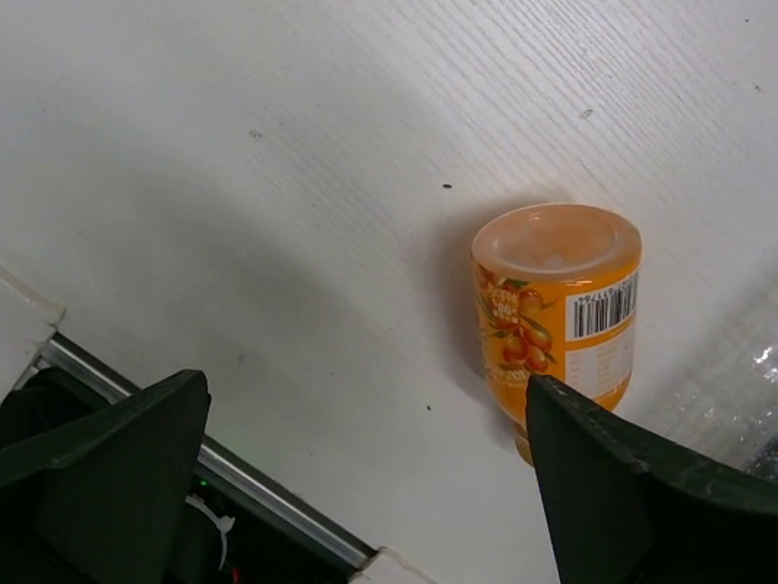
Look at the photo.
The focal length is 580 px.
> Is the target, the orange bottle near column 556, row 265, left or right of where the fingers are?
right
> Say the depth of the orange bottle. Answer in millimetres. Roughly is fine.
204
